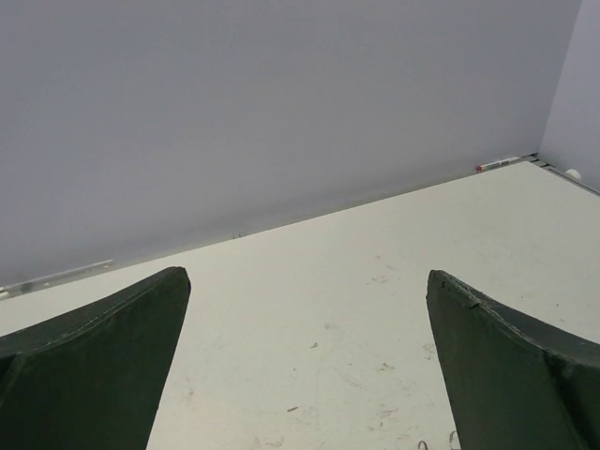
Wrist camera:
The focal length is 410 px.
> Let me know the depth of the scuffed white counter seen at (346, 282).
62.8 centimetres
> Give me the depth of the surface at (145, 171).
67.3 centimetres
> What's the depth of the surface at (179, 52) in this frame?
59.8 centimetres
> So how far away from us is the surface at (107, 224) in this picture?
70.1 centimetres
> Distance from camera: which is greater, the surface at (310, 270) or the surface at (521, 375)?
the surface at (310, 270)
